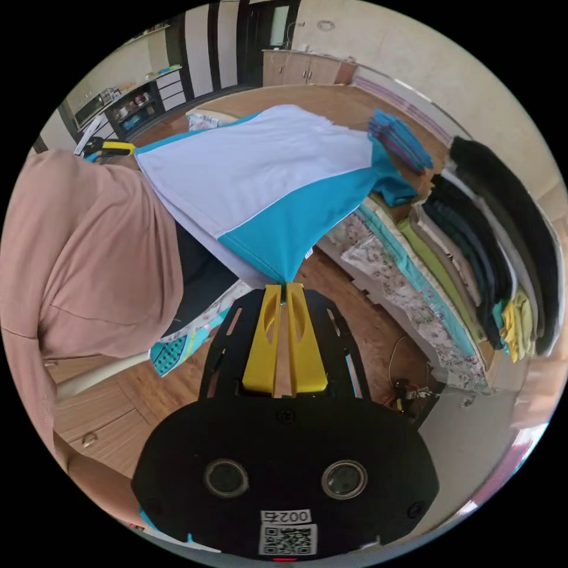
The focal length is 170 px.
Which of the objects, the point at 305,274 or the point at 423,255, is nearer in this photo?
the point at 423,255

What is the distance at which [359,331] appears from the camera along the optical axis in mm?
1044

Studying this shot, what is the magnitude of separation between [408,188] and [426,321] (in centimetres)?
62.7

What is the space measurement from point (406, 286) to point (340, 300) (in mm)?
507

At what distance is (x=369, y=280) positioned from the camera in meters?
0.88

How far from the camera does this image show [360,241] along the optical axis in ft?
2.08

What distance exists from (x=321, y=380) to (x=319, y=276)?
3.438 feet

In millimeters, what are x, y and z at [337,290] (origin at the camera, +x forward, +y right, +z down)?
(1082, 348, 26)

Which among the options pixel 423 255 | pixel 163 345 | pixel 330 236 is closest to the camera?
pixel 163 345

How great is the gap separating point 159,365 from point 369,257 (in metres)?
0.82

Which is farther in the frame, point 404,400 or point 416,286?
point 404,400

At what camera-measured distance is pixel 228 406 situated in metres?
0.05

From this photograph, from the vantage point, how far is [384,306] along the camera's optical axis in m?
0.96

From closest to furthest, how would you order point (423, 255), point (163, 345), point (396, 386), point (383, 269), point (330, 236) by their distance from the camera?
point (163, 345) → point (423, 255) → point (383, 269) → point (330, 236) → point (396, 386)

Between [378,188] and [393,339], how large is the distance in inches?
41.67

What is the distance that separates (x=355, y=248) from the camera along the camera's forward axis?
0.68 m

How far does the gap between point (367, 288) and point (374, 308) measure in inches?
8.70

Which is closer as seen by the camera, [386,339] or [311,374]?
[311,374]

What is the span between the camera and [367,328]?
1054 millimetres

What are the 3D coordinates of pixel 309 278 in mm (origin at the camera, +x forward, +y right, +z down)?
(1070, 156, -52)

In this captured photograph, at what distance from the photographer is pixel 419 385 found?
39.42 inches

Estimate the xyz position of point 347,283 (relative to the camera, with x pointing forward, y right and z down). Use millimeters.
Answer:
(1101, 429, -22)

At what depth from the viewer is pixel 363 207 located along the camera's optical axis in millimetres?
502
